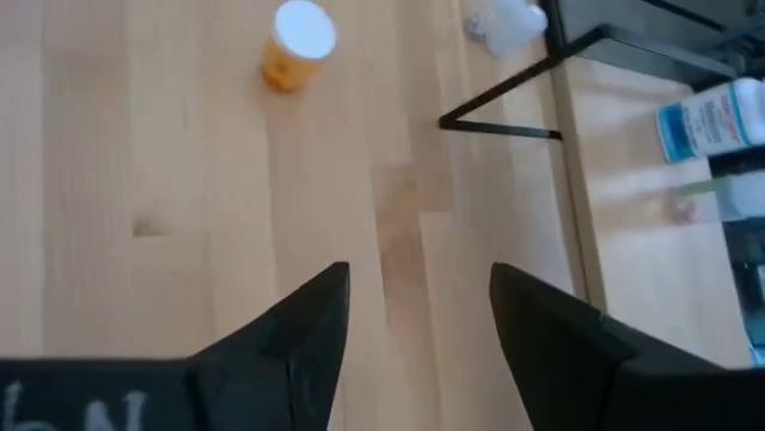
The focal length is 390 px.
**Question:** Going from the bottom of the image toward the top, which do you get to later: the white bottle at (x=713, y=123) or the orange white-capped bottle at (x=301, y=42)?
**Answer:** The orange white-capped bottle.

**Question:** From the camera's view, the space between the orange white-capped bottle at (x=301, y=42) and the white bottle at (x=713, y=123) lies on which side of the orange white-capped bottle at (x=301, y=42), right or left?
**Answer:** Right.

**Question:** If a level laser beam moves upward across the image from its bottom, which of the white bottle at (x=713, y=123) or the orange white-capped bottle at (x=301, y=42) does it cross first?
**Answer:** The white bottle.

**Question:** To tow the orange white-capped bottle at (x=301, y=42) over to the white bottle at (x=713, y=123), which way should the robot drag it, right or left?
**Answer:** Right.

